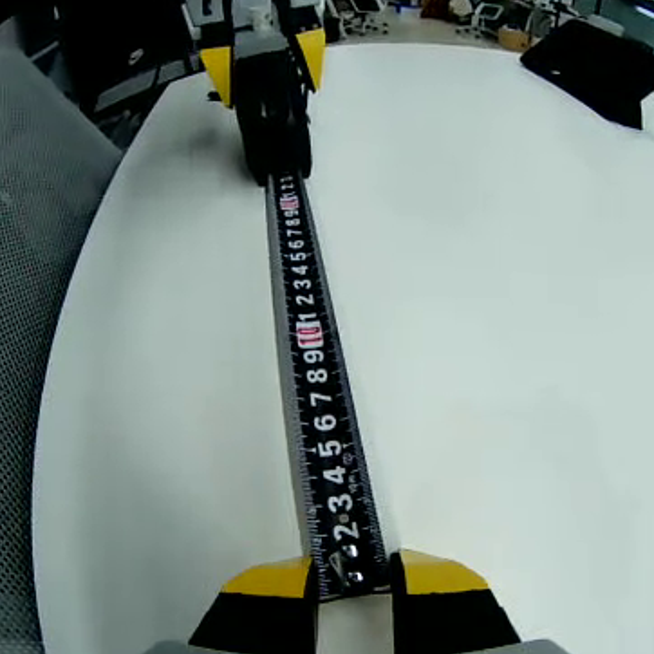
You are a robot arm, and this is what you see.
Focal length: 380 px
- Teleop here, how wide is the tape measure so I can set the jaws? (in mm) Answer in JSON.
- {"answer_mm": 26}
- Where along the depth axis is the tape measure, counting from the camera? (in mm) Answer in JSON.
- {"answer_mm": 135}
